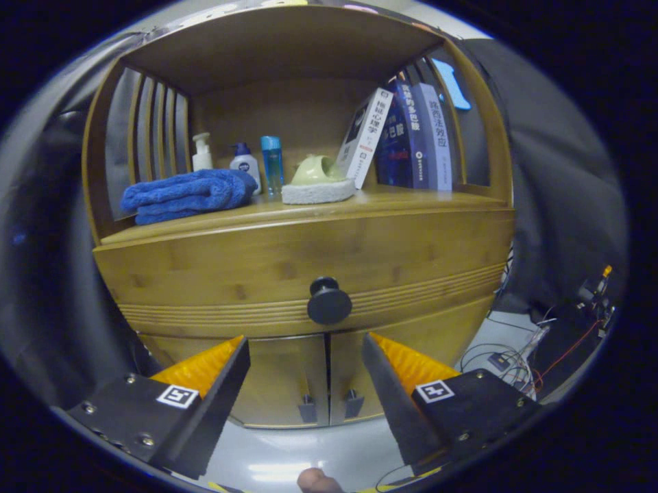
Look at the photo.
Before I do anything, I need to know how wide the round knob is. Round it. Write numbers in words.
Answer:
four centimetres
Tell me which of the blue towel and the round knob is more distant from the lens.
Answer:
the blue towel
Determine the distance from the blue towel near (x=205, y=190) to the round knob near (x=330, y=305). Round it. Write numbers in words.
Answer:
twenty centimetres
